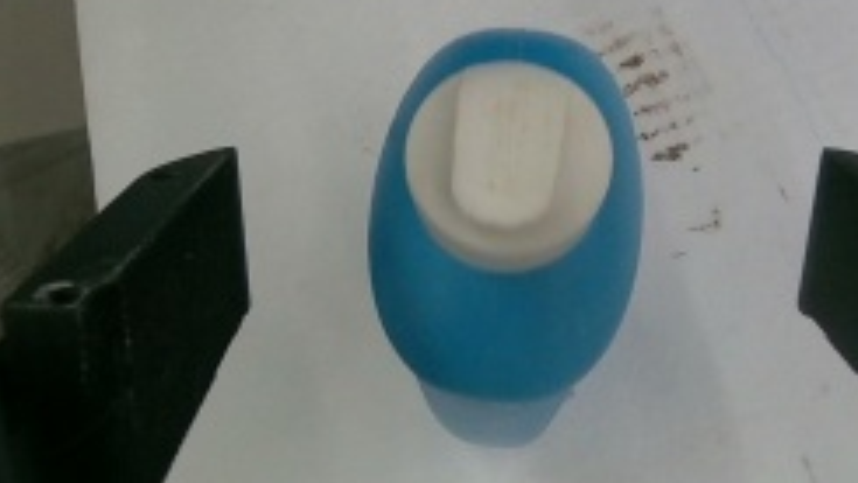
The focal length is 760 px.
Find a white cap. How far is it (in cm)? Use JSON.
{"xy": [509, 155], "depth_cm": 12.1}
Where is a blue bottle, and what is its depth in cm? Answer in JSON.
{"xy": [502, 229], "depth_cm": 11.8}
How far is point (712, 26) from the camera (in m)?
0.342
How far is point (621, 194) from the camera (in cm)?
13.8
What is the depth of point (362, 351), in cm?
29.3
